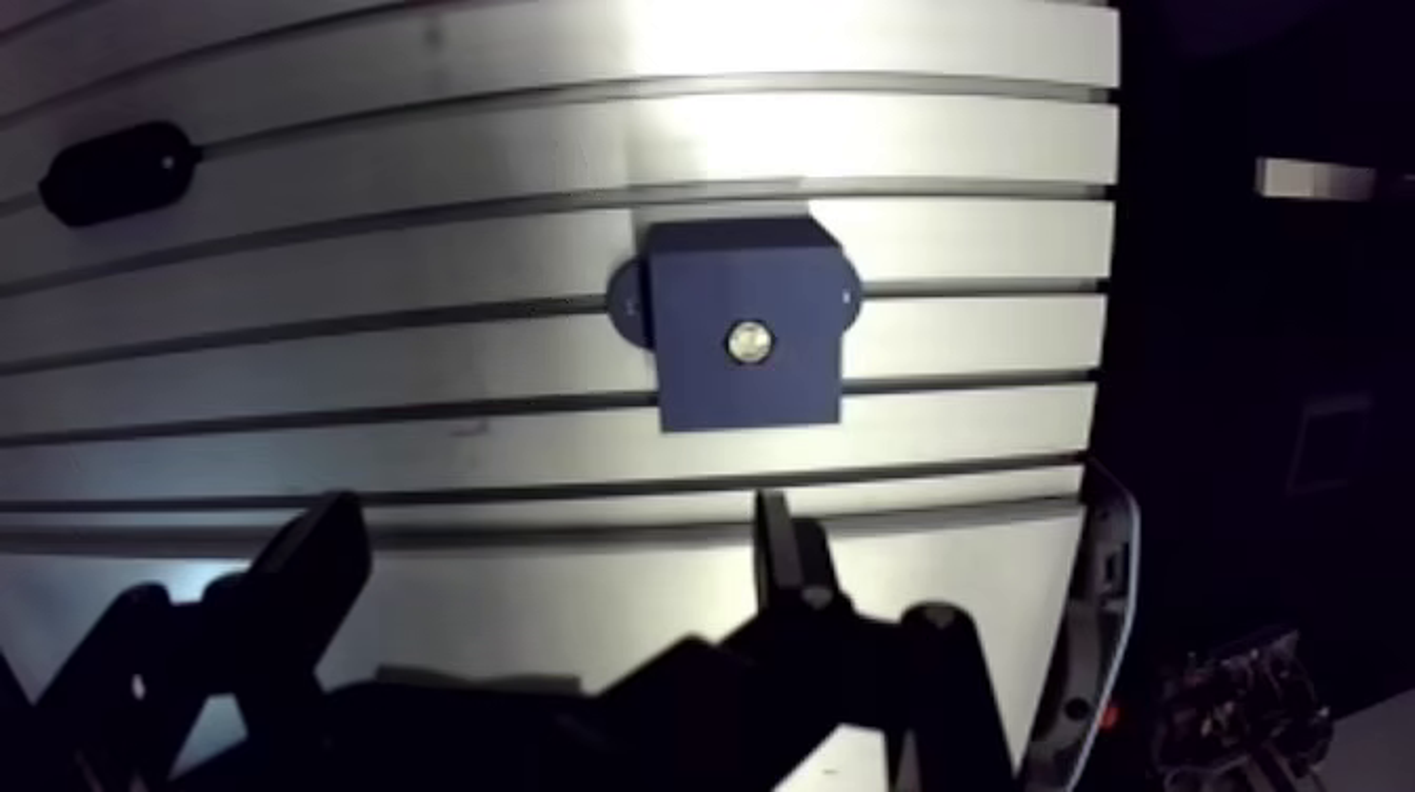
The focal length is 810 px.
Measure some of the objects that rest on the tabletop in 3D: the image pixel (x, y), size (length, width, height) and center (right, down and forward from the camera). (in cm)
1. black oval object: [146, 167]; [11.2, 4.5, 1.9]; [-30.6, -11.9, 32.7] cm

